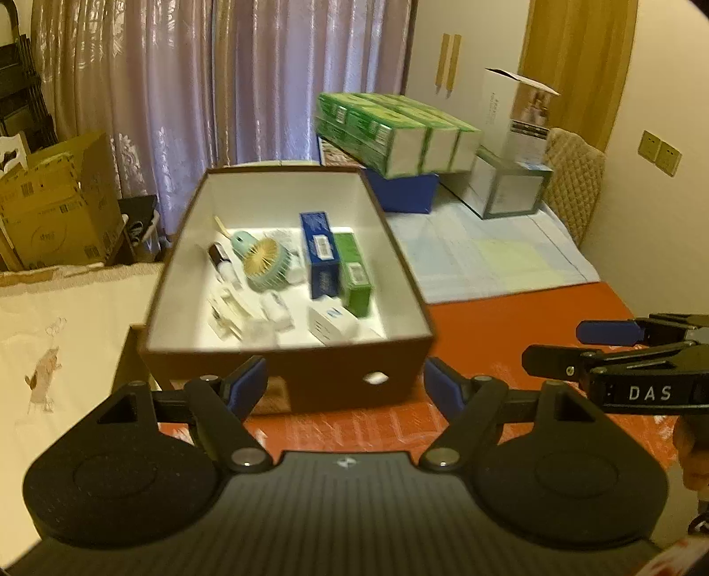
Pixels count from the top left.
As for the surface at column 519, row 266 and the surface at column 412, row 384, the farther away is the surface at column 519, row 266.
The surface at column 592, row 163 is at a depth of 811 mm.
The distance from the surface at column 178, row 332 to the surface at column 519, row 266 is 546 mm.
